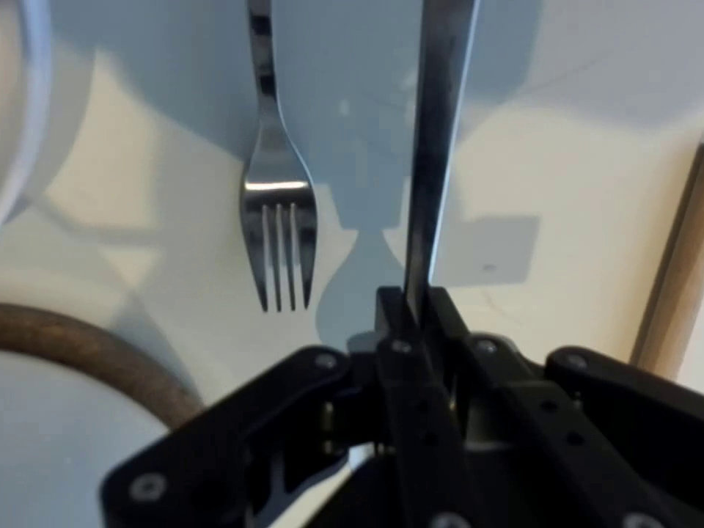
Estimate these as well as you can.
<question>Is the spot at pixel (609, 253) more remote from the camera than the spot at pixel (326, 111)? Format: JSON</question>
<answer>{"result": true}</answer>
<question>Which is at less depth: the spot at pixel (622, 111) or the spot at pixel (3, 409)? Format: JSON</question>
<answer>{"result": "spot at pixel (3, 409)"}</answer>
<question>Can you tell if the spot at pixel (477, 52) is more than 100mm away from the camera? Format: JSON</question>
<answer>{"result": true}</answer>
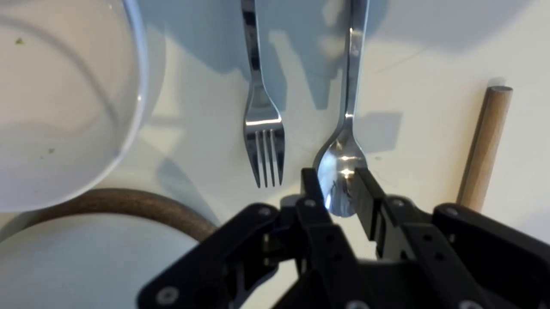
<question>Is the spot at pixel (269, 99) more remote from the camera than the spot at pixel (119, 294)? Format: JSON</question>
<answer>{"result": true}</answer>
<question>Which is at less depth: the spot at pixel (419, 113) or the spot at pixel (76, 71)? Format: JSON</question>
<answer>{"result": "spot at pixel (76, 71)"}</answer>
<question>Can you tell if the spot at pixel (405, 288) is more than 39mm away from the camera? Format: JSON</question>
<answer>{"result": true}</answer>
